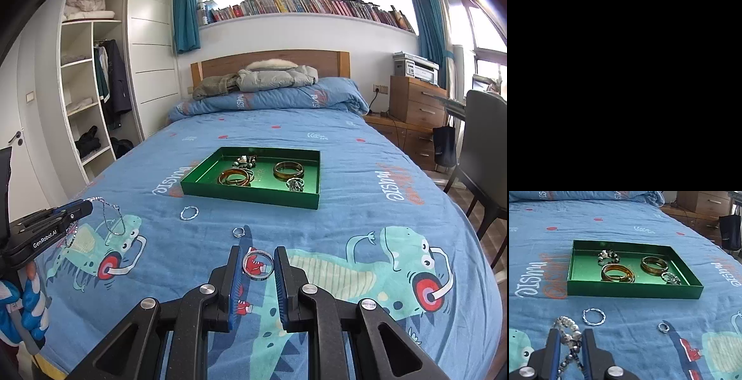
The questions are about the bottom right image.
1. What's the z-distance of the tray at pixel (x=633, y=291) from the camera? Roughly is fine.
The tray at pixel (x=633, y=291) sits about 15 inches away.
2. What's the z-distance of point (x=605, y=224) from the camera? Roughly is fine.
Point (x=605, y=224) sits about 32 inches away.
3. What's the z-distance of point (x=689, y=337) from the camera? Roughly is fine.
Point (x=689, y=337) sits about 13 inches away.
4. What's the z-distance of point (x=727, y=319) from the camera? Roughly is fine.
Point (x=727, y=319) sits about 15 inches away.
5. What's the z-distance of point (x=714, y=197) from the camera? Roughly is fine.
Point (x=714, y=197) sits about 68 inches away.
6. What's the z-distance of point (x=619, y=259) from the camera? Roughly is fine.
Point (x=619, y=259) sits about 21 inches away.
